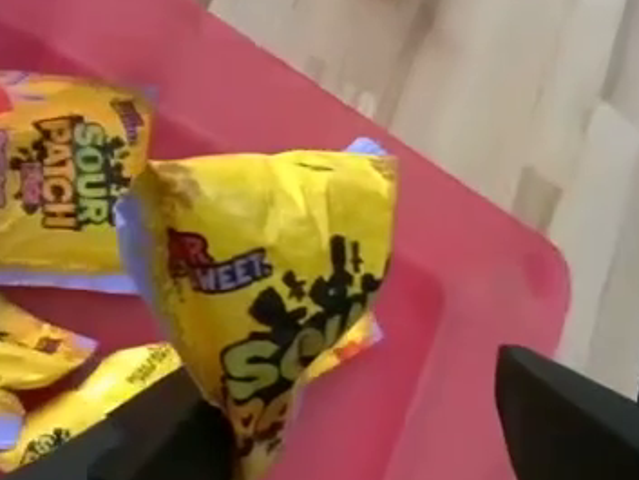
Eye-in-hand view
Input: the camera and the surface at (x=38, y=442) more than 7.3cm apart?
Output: yep
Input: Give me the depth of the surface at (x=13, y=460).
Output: about 17.6cm
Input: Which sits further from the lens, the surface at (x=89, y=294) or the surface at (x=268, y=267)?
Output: the surface at (x=89, y=294)
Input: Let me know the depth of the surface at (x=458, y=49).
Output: about 31.4cm
